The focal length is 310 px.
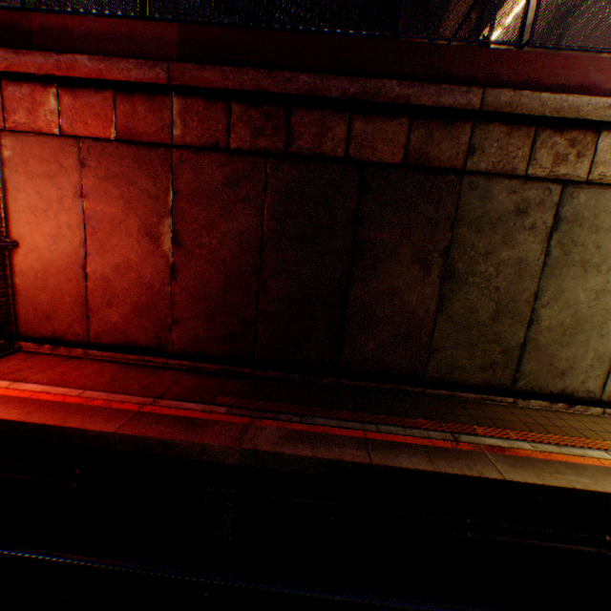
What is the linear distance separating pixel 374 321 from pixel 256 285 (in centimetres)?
280

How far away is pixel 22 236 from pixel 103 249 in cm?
188

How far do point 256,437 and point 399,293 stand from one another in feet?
13.7

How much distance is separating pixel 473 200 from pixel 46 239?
942 cm

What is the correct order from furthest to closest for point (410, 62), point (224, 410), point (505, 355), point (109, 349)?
point (109, 349), point (505, 355), point (410, 62), point (224, 410)

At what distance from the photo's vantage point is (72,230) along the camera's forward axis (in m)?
6.90

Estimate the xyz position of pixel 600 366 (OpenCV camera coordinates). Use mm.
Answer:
(6646, 1363, 6871)

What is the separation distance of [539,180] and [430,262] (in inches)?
103

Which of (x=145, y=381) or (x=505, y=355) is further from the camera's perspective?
(x=505, y=355)

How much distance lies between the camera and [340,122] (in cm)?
613

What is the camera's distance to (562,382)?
6980mm

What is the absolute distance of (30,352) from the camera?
7254mm

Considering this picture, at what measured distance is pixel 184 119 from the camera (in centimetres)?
627

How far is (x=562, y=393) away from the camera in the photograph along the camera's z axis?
23.1 ft

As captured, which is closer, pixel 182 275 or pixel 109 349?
pixel 182 275

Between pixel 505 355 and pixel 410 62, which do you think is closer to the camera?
pixel 410 62

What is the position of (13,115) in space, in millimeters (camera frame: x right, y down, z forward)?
(-6142, -3991, 6434)

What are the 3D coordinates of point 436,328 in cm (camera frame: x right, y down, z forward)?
(296, 53, 689)

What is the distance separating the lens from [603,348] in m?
6.79

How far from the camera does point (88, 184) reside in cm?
666

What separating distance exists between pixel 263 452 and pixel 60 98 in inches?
317

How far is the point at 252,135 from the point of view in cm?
625

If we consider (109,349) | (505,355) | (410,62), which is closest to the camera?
(410,62)
